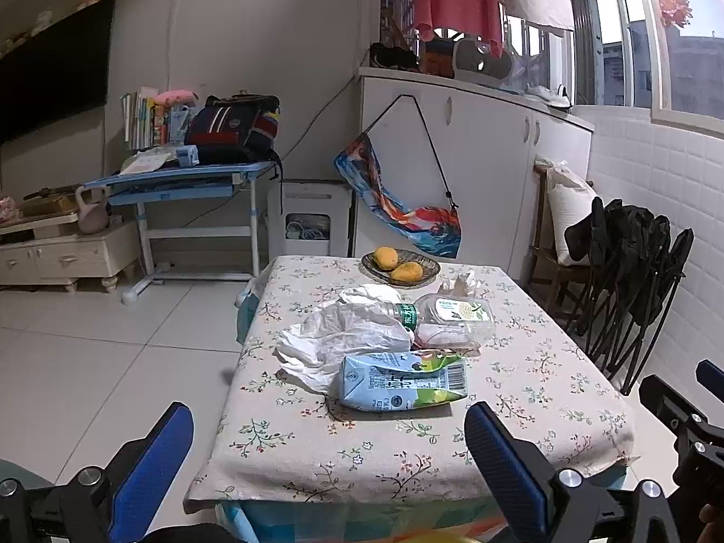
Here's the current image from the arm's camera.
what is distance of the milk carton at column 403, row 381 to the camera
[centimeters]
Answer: 32.0 cm
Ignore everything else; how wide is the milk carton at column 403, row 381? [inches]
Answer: 2.4 in
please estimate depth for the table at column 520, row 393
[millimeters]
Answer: 351 mm
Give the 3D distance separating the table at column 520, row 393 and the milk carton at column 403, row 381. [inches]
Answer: 6.5 in
